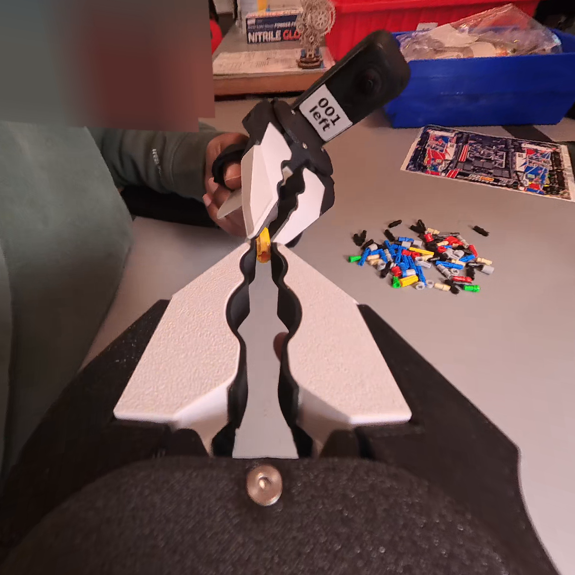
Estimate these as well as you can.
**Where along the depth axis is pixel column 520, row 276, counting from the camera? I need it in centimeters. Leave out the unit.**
30

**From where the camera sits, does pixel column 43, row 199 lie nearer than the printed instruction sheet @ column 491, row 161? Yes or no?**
Yes

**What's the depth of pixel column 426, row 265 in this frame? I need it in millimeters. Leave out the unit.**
309

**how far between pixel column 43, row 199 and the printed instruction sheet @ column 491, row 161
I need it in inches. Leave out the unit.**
22

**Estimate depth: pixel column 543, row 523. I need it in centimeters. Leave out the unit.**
19

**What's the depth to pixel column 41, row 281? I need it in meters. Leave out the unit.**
0.22

